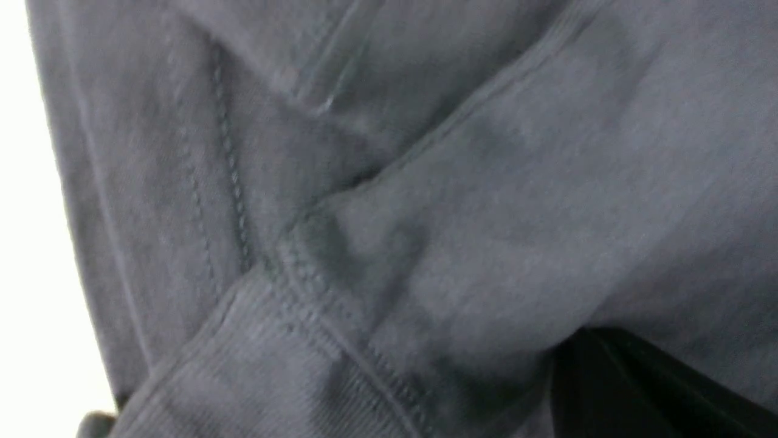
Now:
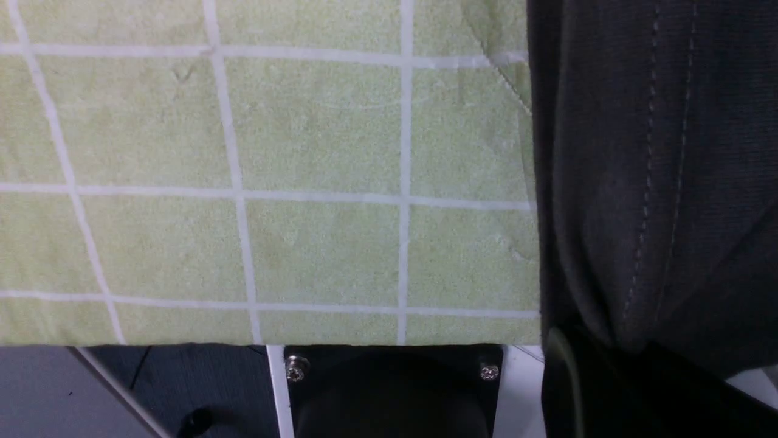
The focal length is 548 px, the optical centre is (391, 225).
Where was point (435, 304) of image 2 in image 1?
out of view
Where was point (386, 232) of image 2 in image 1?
out of view
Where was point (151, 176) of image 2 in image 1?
out of view
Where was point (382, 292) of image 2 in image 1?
out of view
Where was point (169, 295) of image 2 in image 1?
out of view
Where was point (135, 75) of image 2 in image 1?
out of view
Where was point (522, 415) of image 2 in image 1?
out of view
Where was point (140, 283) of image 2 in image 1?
out of view
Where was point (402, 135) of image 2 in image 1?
out of view
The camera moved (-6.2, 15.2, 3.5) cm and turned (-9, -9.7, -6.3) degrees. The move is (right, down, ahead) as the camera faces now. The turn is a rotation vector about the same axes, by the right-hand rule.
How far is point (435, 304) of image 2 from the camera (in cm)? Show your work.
Same point in image 1: out of view, so can't triangulate
Depth ≈ 17.5 cm
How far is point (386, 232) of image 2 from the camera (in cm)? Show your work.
Same point in image 1: out of view, so can't triangulate
Depth ≈ 16.3 cm
